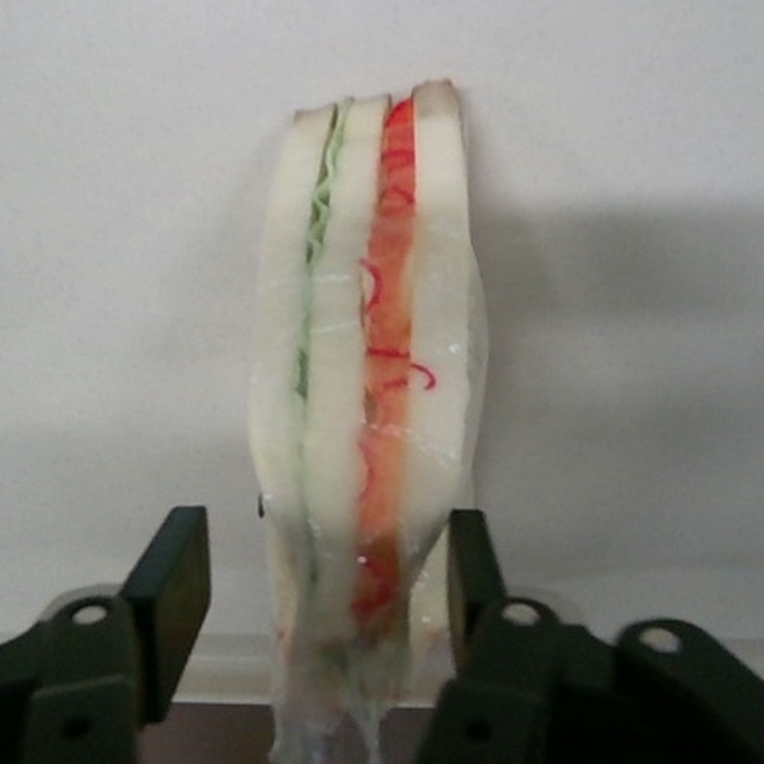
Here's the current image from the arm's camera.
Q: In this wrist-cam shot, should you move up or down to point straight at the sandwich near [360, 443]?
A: up
